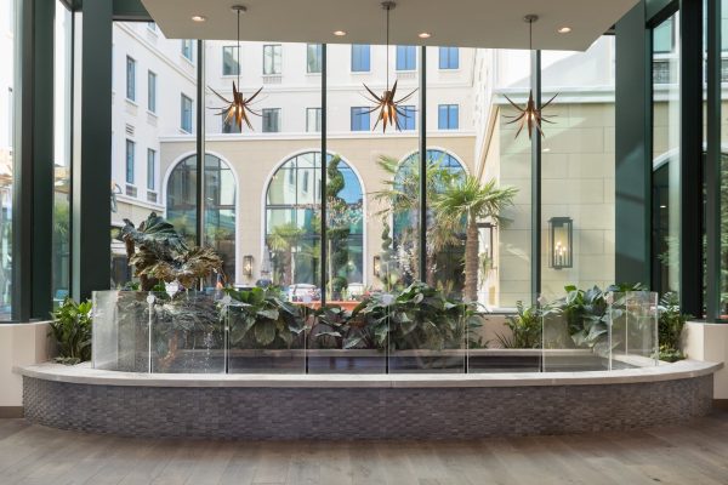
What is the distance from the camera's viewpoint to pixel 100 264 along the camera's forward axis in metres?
6.90

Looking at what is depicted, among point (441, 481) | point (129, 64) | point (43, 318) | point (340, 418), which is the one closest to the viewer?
point (441, 481)

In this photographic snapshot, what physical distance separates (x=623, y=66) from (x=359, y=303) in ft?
14.3

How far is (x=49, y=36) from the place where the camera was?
20.9ft

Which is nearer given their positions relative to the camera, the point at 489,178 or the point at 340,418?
the point at 340,418

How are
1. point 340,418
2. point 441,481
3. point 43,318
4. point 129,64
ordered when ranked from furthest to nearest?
point 129,64 > point 43,318 > point 340,418 > point 441,481

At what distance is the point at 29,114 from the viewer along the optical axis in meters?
5.97

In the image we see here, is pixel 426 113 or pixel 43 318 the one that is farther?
pixel 426 113

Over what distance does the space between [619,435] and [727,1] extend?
4.27m

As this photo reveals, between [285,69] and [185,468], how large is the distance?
4.94 metres

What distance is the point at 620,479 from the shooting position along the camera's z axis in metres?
4.10

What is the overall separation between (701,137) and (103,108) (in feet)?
20.1

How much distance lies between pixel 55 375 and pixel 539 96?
589 centimetres

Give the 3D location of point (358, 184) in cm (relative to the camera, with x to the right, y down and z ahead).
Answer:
(-6, -66, 770)

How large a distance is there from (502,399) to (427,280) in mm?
2703

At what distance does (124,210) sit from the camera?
743 centimetres

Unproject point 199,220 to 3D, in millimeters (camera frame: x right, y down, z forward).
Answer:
(-1873, -256, 7609)

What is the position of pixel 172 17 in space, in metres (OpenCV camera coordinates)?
(-1.69, -1.99, 5.91)

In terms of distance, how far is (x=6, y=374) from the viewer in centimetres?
572

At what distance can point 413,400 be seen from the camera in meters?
4.97

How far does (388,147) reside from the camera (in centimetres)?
773

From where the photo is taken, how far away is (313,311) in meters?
5.70
